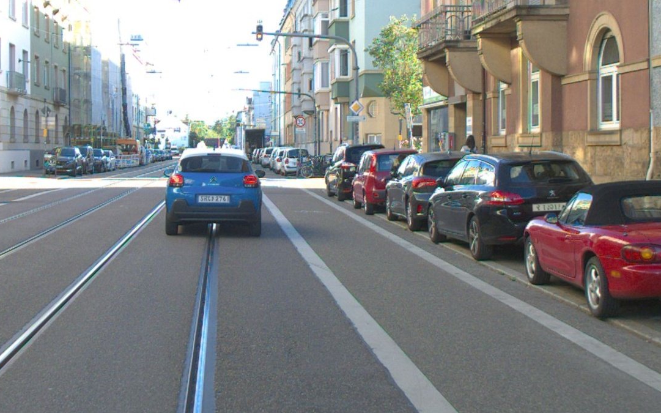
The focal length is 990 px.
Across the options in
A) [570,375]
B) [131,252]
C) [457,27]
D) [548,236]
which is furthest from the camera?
[457,27]

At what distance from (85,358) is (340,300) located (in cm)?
372

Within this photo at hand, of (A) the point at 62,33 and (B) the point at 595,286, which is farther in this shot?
(A) the point at 62,33

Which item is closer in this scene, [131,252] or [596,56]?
[131,252]

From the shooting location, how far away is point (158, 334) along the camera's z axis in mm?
8007

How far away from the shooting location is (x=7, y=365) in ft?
22.9

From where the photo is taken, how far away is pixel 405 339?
8.31m

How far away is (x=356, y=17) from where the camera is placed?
182ft

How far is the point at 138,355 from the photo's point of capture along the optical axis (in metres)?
7.19

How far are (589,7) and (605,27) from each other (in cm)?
83

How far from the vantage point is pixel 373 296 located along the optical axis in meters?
10.7

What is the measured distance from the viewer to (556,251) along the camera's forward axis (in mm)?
11308

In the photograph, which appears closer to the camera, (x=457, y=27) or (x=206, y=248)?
(x=206, y=248)

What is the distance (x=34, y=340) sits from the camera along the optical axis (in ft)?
26.7

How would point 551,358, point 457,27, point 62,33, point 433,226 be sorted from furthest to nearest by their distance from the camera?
point 62,33 → point 457,27 → point 433,226 → point 551,358

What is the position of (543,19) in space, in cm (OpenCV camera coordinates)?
(465, -390, 2188)

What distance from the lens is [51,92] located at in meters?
70.0

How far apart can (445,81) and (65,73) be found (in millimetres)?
51599

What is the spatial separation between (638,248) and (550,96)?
13982mm

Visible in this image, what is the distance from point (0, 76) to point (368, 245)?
42576mm

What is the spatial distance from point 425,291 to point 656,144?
835cm

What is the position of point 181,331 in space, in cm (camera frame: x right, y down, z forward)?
(-124, 100, 828)

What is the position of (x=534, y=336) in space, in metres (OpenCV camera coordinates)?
(1.74, 1.06, 8.76)
